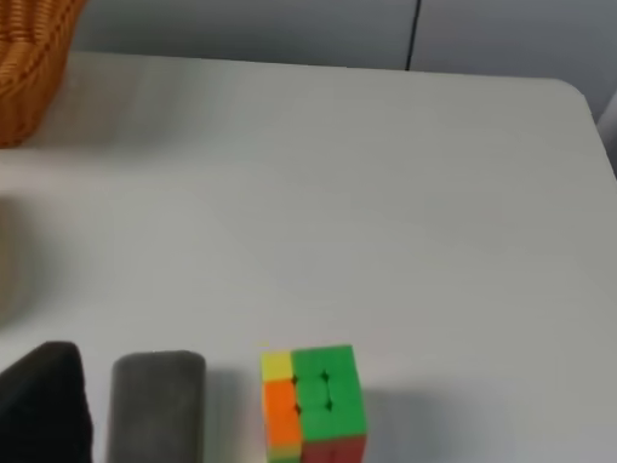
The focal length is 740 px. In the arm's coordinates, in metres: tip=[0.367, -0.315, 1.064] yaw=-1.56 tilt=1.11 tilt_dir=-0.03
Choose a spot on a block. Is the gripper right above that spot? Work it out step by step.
Block: pixel (156, 403)
Where the gripper would land: below the picture
Gap right in the picture ≈ -0.077 m
Gap up in the picture ≈ 0.119 m
Picture right, in the arm's axes = (cos(yaw), sin(yaw)) = (cos(-1.56), sin(-1.56)) = (0.011, -1.000)
Picture up, in the arm's axes = (-sin(yaw), cos(yaw)) = (1.000, 0.011)
Move = gap right × picture right + gap up × picture up = -0.077 × (0.011, -1.000) + 0.119 × (1.000, 0.011) = (0.118, 0.078) m
Goal = tip + move = (0.367, -0.315) + (0.118, 0.078) = (0.485, -0.237) m
Length of the move = √(0.118² + 0.078²) = 0.141 m
Lined up (within 0.02 m)? 0.141 ≥ 0.02, so no
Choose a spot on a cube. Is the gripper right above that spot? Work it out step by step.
Cube: pixel (312, 403)
Where the gripper would land: below the picture
Gap right in the picture ≈ 0.006 m
Gap up in the picture ≈ 0.101 m
Picture right, in the arm's axes = (cos(yaw), sin(yaw)) = (cos(-1.56), sin(-1.56)) = (0.011, -1.000)
Picture up, in the arm's axes = (-sin(yaw), cos(yaw)) = (1.000, 0.011)
Move = gap right × picture right + gap up × picture up = 0.006 × (0.011, -1.000) + 0.101 × (1.000, 0.011) = (0.101, -0.005) m
Goal = tip + move = (0.367, -0.315) + (0.101, -0.005) = (0.468, -0.320) m
Length of the move = √(0.101² + (-0.005)²) = 0.101 m
Lined up (within 0.02 m)? 0.101 ≥ 0.02, so no
